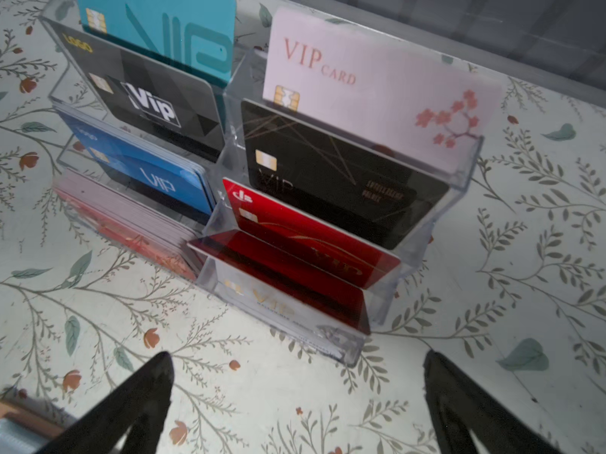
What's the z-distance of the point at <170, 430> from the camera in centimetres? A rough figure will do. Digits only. 16
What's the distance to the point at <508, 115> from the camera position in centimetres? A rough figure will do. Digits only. 21
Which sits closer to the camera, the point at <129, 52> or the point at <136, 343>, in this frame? point at <129, 52>
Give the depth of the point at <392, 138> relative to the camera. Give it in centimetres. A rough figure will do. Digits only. 10
